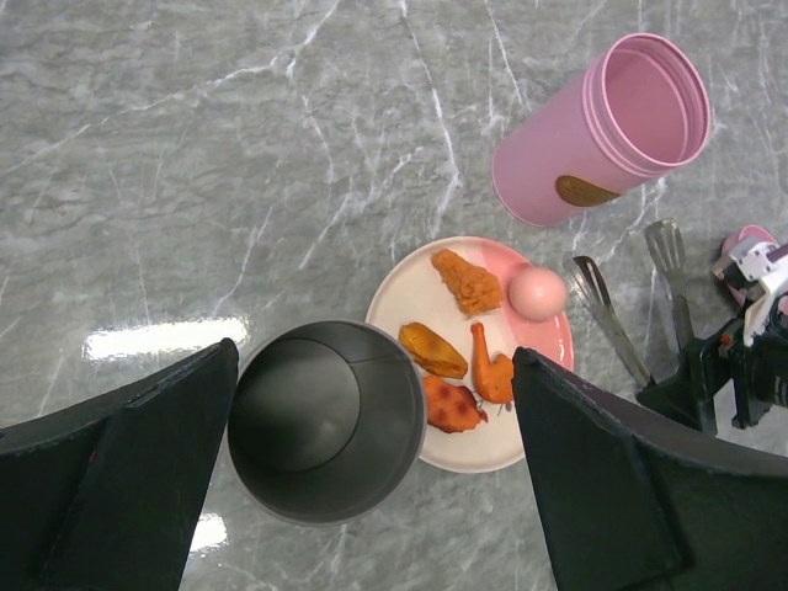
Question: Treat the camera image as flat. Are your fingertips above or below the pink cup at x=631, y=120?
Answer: Below.

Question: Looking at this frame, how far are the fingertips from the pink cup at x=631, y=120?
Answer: 39.4cm.

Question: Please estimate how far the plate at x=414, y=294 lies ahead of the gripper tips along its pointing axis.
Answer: 19.3cm.

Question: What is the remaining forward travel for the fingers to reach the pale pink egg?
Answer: 19.6cm.

